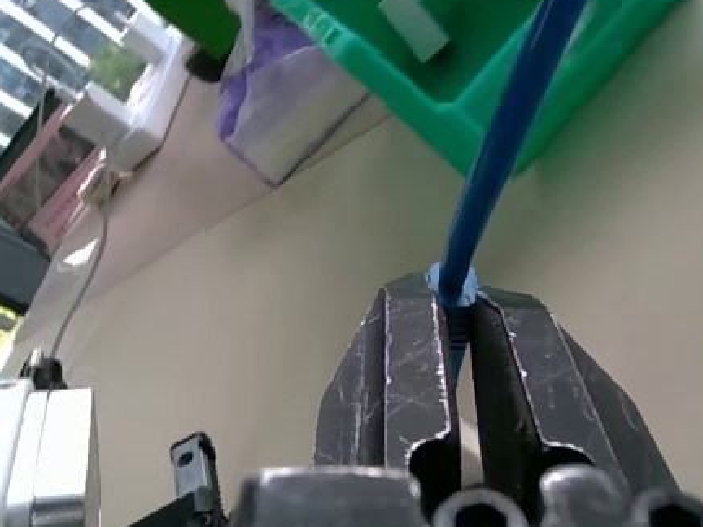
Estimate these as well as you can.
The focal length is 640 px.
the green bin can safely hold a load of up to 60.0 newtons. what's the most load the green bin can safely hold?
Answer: 60.0 newtons
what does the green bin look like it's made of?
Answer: plastic
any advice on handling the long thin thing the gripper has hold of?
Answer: keep a firm, steady grip on it so it doesn't twist or slip out of the jaws.
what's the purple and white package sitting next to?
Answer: the green bin
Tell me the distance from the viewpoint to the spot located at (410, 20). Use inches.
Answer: 11.8 inches
